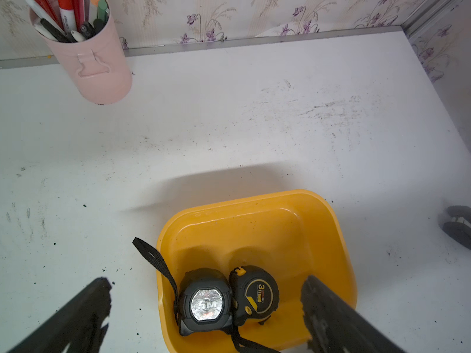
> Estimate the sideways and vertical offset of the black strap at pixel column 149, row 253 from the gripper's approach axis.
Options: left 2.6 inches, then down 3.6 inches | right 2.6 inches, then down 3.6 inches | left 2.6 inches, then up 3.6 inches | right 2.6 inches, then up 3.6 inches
left 2.6 inches, then down 3.6 inches
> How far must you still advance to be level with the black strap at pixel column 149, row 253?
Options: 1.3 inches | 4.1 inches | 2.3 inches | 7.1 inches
4.1 inches
